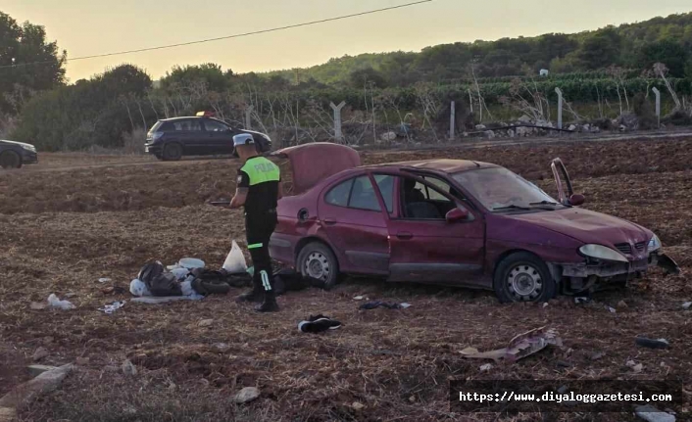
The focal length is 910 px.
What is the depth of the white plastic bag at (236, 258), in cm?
1065.6
